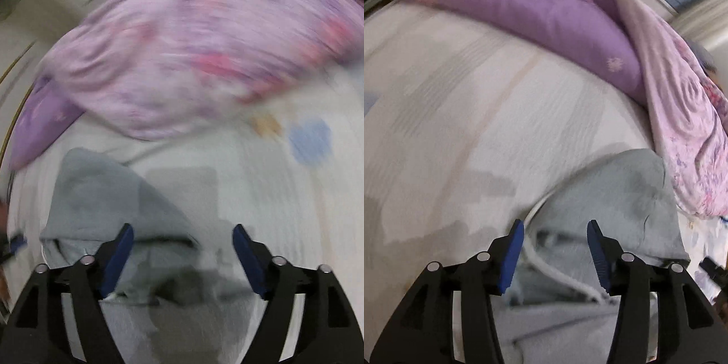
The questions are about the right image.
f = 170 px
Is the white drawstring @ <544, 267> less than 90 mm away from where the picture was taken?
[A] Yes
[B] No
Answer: [B] No
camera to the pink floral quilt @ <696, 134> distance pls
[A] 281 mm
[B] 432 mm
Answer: [A] 281 mm
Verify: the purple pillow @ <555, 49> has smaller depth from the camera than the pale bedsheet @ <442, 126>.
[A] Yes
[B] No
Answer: [B] No
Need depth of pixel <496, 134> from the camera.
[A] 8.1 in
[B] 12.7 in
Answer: [A] 8.1 in
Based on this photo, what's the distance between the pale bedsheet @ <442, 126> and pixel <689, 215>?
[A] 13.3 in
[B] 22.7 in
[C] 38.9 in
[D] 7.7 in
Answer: [B] 22.7 in
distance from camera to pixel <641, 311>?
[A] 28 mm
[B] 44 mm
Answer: [B] 44 mm
